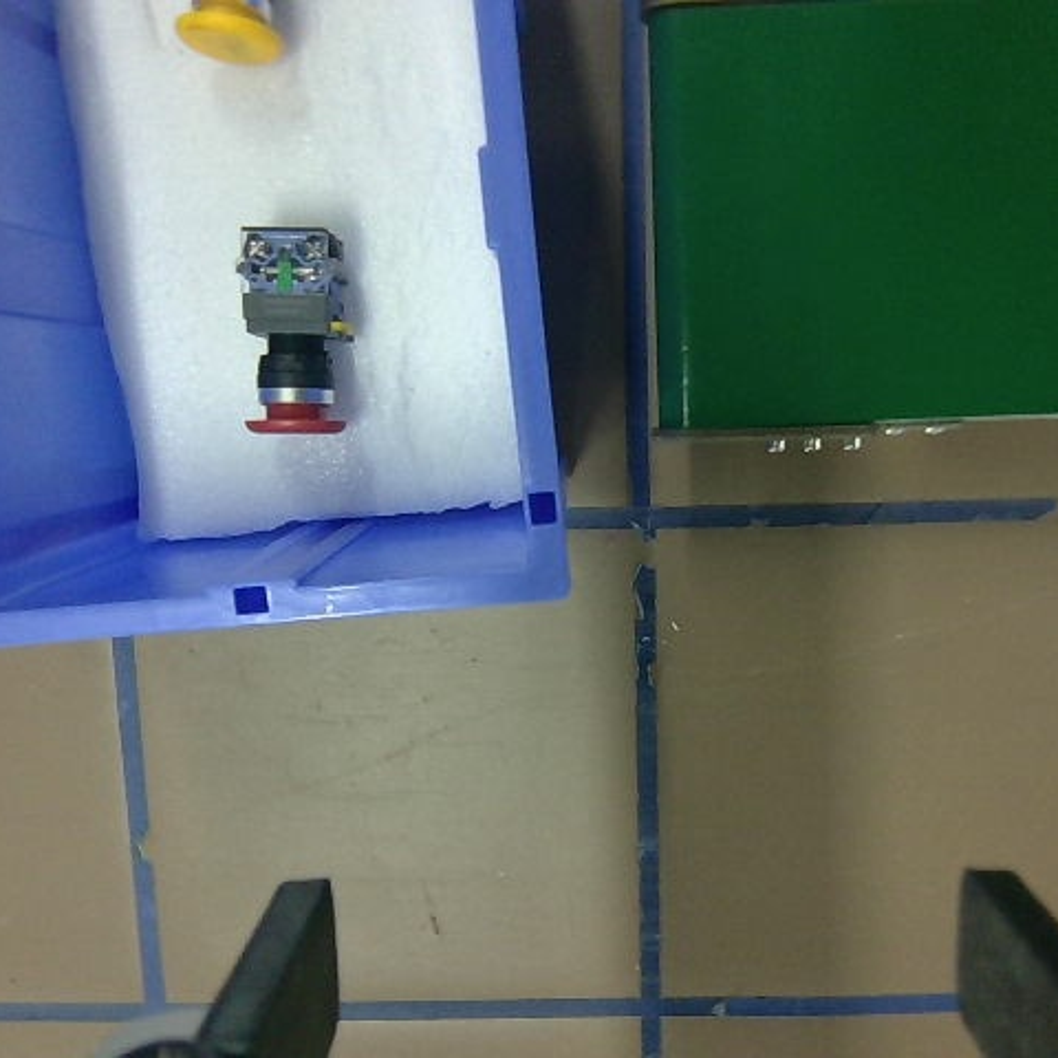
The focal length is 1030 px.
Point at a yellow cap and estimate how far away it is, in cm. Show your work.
Pixel: (208, 34)
Endpoints: (177, 33), (276, 33)
Apparent size = 276 - 177 = 99 px
Physical size ≈ 3.5 cm
Distance from the camera = focal length × physical size / apparent size = 1030 × 3.5 / 99 = 36.4 cm
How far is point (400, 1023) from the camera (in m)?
0.50
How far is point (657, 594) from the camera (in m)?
0.47
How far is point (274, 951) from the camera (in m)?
0.12
